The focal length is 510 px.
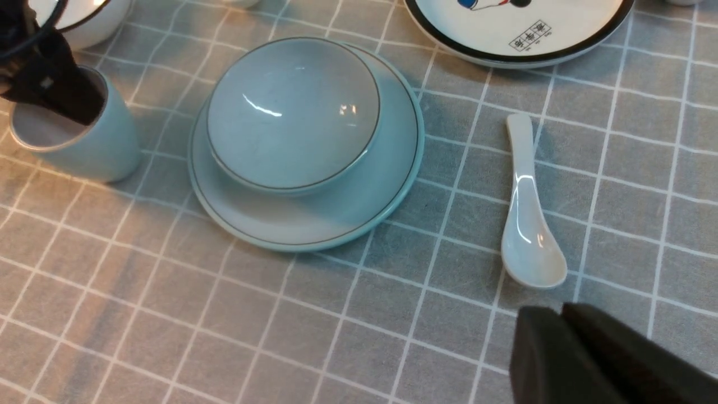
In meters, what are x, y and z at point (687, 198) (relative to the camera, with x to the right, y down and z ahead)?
(0.223, -0.009, 0.358)

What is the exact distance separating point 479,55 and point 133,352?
336 mm

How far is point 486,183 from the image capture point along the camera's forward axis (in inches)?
14.86

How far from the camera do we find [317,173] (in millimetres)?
344

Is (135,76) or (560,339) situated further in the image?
(135,76)

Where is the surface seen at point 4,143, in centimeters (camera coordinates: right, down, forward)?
(-31.3, -5.9, 43.7)

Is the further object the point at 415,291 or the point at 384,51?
the point at 384,51

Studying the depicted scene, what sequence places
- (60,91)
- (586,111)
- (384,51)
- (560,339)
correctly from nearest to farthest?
1. (560,339)
2. (60,91)
3. (586,111)
4. (384,51)

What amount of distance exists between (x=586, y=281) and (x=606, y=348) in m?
0.274

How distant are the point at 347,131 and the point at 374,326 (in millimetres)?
136

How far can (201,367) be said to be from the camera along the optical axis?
1.151 feet

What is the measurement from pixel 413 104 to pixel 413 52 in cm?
6.2

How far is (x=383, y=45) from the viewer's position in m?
0.432

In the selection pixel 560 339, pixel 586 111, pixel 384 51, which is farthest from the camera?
pixel 384 51

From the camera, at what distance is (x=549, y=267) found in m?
0.334

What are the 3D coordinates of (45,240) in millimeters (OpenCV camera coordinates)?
(-253, 22, 400)

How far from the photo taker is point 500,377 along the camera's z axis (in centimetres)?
32.9

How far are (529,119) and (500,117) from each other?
2.2cm

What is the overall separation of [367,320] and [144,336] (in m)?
0.159

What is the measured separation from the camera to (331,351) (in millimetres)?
346

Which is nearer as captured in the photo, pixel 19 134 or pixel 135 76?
pixel 19 134

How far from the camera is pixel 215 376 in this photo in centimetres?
34.8

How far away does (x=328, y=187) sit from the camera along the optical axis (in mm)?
343
